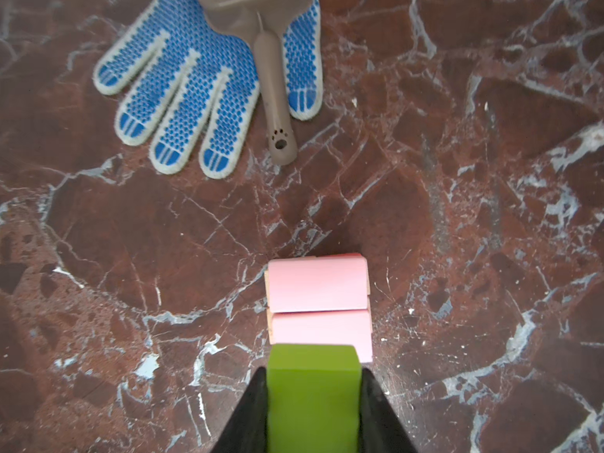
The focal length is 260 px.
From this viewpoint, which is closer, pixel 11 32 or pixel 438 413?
pixel 438 413

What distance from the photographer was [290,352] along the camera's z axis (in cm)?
8.8

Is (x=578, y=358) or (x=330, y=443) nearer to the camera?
(x=330, y=443)

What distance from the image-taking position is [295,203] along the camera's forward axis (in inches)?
8.12

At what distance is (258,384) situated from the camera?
83 mm

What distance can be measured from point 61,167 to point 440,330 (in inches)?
12.65

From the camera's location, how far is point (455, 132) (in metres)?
0.202

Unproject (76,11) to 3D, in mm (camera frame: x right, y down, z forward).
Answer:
(-180, -161, 219)

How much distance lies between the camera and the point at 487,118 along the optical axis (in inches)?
7.94

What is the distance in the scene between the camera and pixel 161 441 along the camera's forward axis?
206 millimetres

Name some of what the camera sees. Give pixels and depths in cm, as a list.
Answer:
- blue dotted glove (205, 87): 20.5 cm
- green block (314, 398): 8.0 cm
- grey scoop (269, 75): 19.9 cm

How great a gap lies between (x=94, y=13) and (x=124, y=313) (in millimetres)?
226

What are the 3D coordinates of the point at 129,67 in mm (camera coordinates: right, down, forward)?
(-134, -115, 210)

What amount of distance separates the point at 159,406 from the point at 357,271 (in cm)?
18.6

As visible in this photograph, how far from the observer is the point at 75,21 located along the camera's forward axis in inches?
8.60

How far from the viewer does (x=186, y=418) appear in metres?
0.206

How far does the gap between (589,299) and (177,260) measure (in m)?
0.320

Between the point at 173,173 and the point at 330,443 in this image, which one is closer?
the point at 330,443
